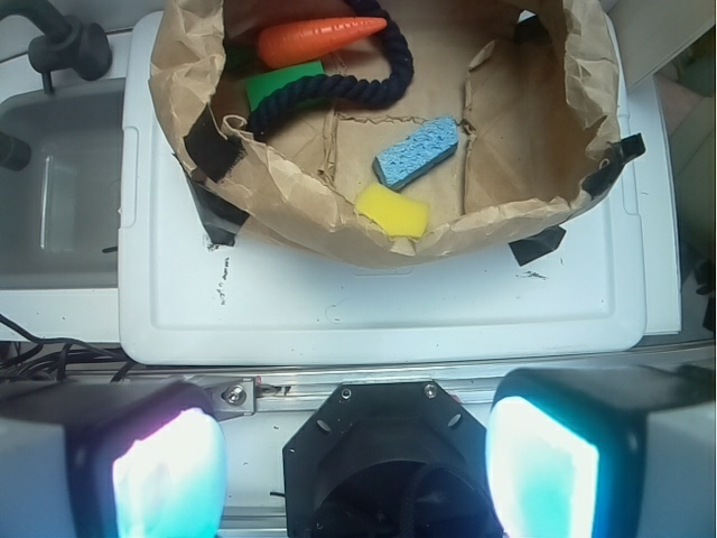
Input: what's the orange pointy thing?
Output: a carrot, probably a toy one
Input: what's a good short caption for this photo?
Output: paper bag of odds and ends on a white lid
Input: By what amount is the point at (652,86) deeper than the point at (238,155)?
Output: From the camera, the point at (652,86) is more distant than the point at (238,155) by 11.9 centimeters.
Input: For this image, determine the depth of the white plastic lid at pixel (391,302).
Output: The z-distance from the camera to the white plastic lid at pixel (391,302) is 28.3 centimeters.
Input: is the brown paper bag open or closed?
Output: open
